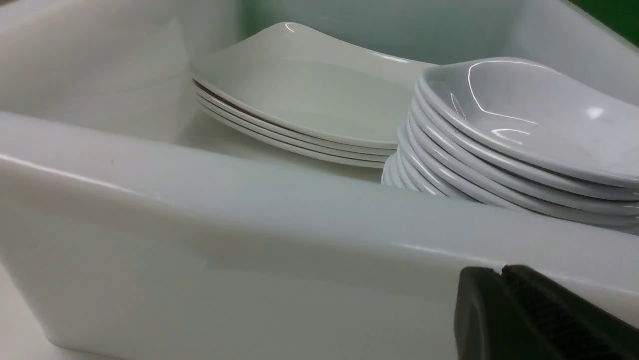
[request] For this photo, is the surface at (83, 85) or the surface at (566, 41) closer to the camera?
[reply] The surface at (83, 85) is closer to the camera.
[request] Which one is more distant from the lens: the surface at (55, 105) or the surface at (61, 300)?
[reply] That's the surface at (55, 105).
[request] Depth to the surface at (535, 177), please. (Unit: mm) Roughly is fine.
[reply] I'd estimate 183 mm.
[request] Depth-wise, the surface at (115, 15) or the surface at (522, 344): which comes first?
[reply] The surface at (522, 344).
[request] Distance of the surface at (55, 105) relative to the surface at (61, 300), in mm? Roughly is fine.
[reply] My estimate is 110 mm.
